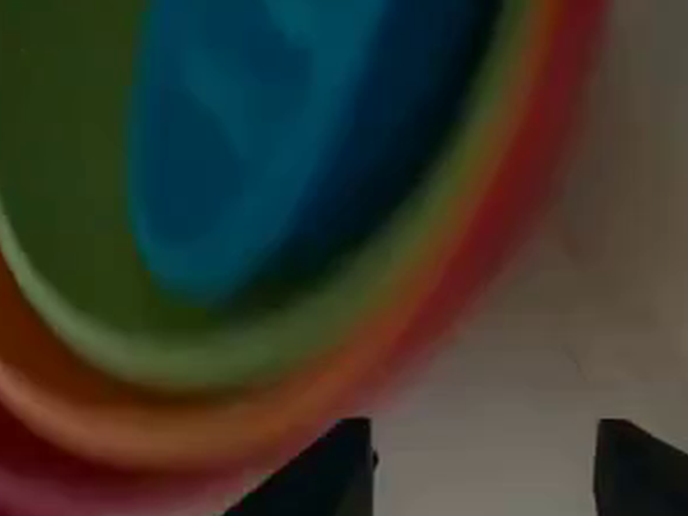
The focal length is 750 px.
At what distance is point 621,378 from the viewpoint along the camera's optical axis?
0.20 m

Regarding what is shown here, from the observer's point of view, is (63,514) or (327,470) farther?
(63,514)

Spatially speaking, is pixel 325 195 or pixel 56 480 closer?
pixel 325 195

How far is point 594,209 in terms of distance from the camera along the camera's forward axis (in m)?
0.21

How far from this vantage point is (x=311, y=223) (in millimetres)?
159

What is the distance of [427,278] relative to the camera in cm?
13.2

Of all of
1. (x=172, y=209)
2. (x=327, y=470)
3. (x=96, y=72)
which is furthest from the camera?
(x=96, y=72)

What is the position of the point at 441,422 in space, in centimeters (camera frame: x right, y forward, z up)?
(3.1, 23.1, -5.2)

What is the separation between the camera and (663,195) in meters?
0.20

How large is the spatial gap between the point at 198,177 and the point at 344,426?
116mm

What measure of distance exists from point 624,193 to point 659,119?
0.02 meters

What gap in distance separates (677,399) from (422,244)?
98 mm

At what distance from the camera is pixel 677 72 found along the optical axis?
197 millimetres

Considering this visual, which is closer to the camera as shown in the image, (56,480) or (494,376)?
(56,480)

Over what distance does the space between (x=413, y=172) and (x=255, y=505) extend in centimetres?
9.0

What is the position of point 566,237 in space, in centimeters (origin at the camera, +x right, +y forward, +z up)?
(6.4, 21.2, 0.6)

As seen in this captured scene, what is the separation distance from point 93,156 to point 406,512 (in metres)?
0.14

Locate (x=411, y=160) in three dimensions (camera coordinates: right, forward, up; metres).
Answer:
(0.014, 0.151, 0.019)

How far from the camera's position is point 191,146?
0.670 ft

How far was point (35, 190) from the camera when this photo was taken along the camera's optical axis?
228 mm

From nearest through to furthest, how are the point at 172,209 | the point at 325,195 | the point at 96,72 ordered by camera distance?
1. the point at 325,195
2. the point at 172,209
3. the point at 96,72

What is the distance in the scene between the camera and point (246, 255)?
6.73 inches
